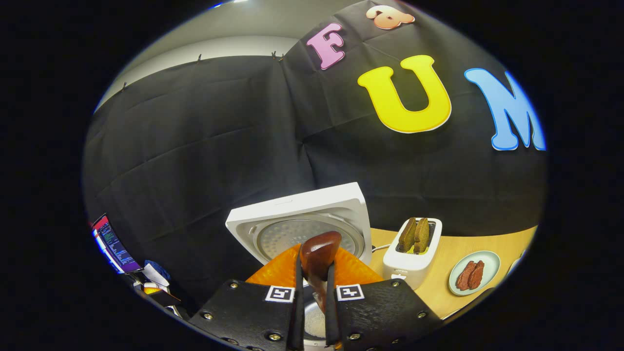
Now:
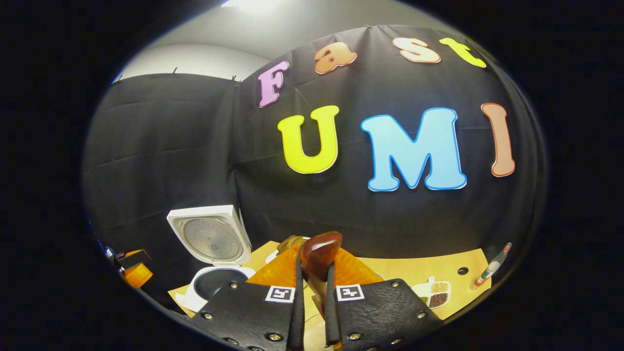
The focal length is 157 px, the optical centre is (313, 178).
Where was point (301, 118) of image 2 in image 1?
[388, 69]
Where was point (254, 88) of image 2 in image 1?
[306, 54]
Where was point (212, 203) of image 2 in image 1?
[284, 189]
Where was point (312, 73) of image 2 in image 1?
[375, 29]
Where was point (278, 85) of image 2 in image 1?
[338, 44]
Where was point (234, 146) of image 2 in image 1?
[299, 118]
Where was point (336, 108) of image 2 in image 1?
[429, 57]
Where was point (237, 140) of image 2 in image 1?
[302, 111]
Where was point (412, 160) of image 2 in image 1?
out of view
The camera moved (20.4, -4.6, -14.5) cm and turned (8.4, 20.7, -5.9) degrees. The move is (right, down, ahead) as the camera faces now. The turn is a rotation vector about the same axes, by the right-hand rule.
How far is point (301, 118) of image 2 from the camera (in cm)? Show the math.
In image 1: (388, 69)
Lens distortion: too large to triangulate
Estimated depth ≈ 67.1 cm
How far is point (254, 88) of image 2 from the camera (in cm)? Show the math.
In image 1: (306, 54)
Lens distortion: too large to triangulate
Estimated depth ≈ 86.8 cm
